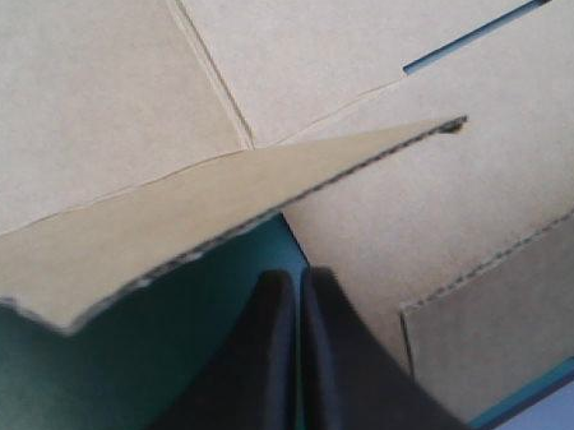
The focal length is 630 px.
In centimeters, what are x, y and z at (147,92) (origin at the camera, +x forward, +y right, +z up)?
(20.1, -4.5, 4.0)

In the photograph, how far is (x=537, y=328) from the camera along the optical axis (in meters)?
0.198

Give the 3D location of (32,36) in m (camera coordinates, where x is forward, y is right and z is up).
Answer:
(0.202, -0.082, 0.058)

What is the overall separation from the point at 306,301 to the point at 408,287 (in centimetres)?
10.1

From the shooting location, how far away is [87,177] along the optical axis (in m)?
0.197

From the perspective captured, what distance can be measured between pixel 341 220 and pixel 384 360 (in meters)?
0.115

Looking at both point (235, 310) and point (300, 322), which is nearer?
point (300, 322)

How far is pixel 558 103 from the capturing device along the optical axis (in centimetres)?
20.7

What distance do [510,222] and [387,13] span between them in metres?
0.080

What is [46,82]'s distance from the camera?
0.200 meters

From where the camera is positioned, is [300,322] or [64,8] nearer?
[300,322]

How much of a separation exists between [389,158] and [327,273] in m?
0.096

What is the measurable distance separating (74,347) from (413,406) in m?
0.140

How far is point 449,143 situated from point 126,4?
11.6 cm

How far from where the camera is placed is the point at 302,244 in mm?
198

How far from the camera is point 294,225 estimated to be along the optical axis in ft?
0.651

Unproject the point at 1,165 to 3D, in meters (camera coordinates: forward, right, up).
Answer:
(0.196, -0.088, 0.016)

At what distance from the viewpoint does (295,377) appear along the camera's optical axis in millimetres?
105

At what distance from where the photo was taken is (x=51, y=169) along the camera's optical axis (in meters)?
0.197

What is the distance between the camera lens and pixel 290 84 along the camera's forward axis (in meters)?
0.204
